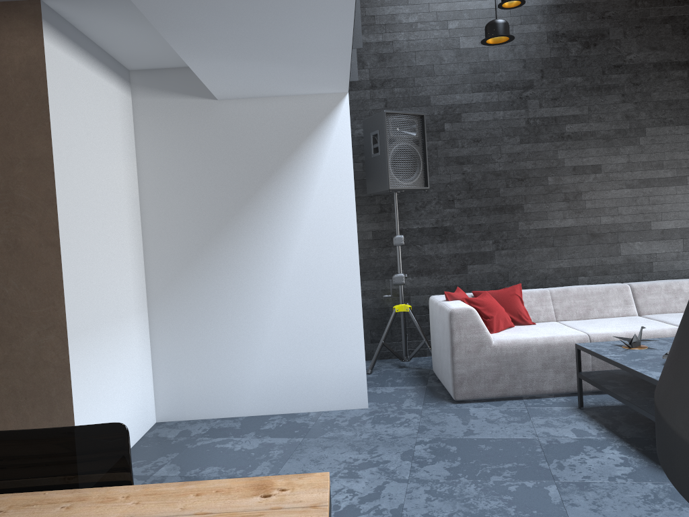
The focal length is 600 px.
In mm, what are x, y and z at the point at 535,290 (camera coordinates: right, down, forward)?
(1605, 278, 5003)

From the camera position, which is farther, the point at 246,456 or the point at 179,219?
the point at 179,219

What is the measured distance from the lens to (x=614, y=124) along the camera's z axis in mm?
5832

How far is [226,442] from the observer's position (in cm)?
372

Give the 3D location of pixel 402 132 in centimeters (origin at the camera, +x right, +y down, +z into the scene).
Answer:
(50, -109, 521)

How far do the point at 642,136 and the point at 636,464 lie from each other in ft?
12.7

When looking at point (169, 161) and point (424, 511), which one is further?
point (169, 161)

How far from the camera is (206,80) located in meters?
3.66

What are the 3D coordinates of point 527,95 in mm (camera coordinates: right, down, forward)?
(1779, -1570, 5811)

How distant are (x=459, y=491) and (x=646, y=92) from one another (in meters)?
4.70

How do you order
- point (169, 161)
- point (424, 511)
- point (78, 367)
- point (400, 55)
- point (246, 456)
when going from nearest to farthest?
point (424, 511)
point (78, 367)
point (246, 456)
point (169, 161)
point (400, 55)

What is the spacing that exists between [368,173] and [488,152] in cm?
127

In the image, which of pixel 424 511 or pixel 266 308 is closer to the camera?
pixel 424 511

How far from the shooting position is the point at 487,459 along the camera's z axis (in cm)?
319

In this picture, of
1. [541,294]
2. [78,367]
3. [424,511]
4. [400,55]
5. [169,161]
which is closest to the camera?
[424,511]

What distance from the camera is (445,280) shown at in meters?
5.86

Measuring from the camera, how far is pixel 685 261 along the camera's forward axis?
19.3 feet

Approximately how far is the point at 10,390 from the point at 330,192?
229 cm

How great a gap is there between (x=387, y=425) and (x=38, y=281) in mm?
2227

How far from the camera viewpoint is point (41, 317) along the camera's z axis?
2.97 metres

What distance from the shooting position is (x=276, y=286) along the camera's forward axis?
13.9ft

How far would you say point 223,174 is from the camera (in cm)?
420

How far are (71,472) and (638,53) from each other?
6151 mm
